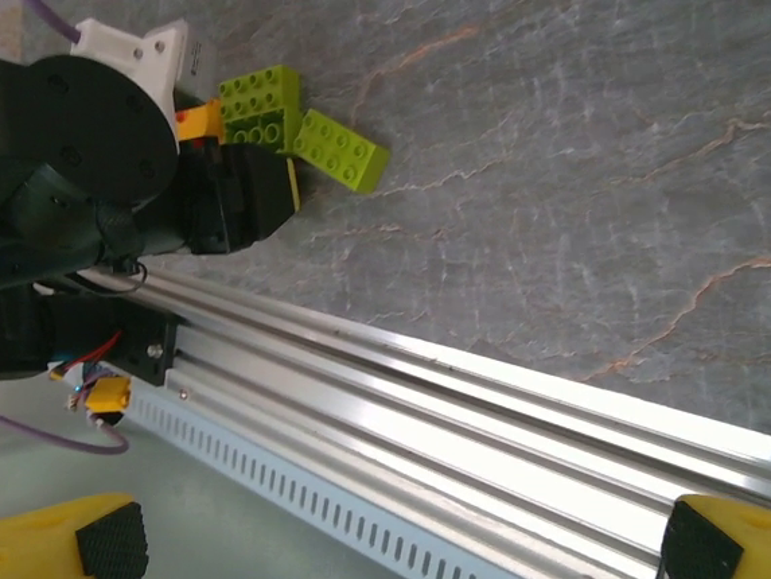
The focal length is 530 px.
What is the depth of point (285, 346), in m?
0.405
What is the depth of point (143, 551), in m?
0.092
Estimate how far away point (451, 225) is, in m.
0.327
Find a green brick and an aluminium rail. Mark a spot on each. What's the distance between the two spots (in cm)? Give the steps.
Green brick: pixel (334, 148), depth: about 34.6 cm
Aluminium rail: pixel (520, 490), depth: about 31.4 cm
Gap in the image plane: about 24.3 cm
Depth gap = 34.6 - 31.4 = 3.2 cm
Distance = sqrt(gap in the image plane^2 + depth gap^2) = sqrt(24.3^2 + 3.2^2) = 24.5 cm
